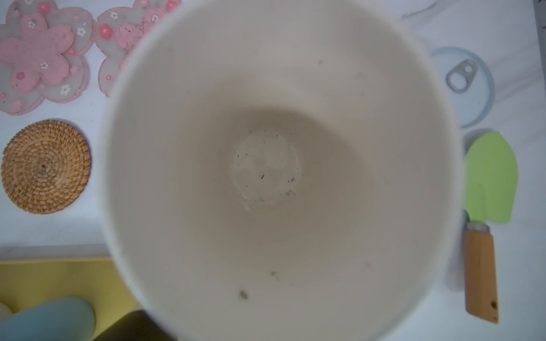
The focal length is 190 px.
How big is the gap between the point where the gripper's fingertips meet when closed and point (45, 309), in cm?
24.6

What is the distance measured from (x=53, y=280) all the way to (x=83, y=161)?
0.433ft

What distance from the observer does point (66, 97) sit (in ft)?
0.79

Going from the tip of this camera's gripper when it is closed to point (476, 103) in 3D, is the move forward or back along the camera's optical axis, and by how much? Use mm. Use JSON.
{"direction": "forward", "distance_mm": 81}

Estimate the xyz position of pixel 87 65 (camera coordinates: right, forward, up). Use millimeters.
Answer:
(-229, 245, 115)

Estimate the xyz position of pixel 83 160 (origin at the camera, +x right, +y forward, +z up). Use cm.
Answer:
(-22.2, 23.2, 0.0)

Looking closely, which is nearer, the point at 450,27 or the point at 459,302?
the point at 459,302

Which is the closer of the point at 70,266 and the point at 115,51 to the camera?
the point at 70,266

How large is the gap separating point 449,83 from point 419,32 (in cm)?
11.3

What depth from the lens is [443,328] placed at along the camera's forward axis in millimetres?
216

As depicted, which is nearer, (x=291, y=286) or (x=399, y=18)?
(x=291, y=286)

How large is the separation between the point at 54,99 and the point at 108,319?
10.21 inches

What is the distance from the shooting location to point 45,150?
234mm

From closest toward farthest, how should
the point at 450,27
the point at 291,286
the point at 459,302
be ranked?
1. the point at 291,286
2. the point at 459,302
3. the point at 450,27

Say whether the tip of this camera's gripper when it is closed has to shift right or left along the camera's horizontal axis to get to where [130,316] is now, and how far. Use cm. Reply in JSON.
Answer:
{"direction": "left", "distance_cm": 12.5}

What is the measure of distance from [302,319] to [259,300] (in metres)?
0.02

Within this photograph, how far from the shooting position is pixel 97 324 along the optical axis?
0.713 ft

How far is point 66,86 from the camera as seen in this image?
24.1 cm

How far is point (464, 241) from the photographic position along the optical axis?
8.55 inches

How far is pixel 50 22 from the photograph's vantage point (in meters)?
0.25

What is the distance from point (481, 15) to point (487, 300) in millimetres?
314

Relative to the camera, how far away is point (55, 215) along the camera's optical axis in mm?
231

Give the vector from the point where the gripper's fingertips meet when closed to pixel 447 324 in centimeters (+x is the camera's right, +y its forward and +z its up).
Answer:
(20.6, 12.2, -12.2)

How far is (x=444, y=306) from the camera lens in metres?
0.22

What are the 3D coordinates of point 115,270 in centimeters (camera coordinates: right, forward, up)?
(-17.4, 22.1, -11.9)

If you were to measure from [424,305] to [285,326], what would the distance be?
0.26 m

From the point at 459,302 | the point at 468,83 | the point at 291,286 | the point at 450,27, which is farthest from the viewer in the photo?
the point at 450,27
